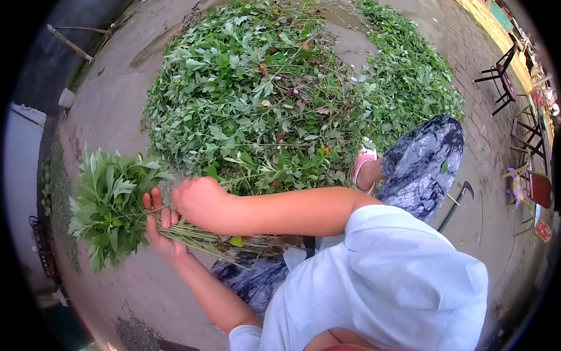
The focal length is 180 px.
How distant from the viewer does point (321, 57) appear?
58.5cm

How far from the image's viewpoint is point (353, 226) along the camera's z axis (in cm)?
23.7

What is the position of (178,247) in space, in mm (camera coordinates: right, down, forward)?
(-185, 129, 277)

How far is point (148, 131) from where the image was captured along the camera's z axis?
0.843m

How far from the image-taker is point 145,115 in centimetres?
81.3

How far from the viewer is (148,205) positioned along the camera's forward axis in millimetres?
246

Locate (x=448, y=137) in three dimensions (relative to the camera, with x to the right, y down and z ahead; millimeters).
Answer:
(373, -81, 273)

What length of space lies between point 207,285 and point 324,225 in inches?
9.89

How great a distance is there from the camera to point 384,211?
22.5 cm

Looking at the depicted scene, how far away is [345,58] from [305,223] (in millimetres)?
875

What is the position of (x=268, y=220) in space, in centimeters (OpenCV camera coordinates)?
(-1.6, 5.9, 23.9)

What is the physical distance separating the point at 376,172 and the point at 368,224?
442 mm

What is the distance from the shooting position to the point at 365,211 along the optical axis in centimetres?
23.7

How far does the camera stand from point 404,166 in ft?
1.227

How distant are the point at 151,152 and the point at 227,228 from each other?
873 millimetres

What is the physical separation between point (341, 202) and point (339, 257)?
7.9 cm

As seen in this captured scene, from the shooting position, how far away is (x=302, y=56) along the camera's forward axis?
1.529 ft
